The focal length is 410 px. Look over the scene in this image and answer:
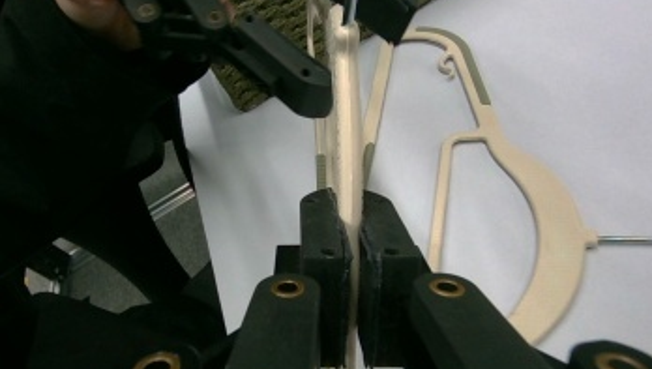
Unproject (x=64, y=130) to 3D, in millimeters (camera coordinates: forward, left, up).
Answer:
(249, 165, 34)

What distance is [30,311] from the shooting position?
0.313 meters

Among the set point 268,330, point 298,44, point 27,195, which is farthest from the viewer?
point 298,44

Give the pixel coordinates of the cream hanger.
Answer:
(341, 94)

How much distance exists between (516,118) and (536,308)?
0.125 meters

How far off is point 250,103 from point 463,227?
23.4 cm

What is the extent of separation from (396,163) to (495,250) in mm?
87

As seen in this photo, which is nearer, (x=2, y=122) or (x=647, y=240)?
(x=647, y=240)

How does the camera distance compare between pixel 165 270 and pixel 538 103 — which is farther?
pixel 165 270

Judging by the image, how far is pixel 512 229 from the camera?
212 mm

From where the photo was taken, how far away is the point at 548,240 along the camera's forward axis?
0.200 metres

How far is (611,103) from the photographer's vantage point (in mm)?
240

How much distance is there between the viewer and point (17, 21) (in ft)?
0.678

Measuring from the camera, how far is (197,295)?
1.142 feet

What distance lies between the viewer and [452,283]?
0.072m

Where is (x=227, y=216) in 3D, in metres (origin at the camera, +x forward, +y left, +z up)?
(0.300, 0.073, -0.024)

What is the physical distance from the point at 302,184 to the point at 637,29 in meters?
0.237

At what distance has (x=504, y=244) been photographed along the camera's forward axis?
209 millimetres
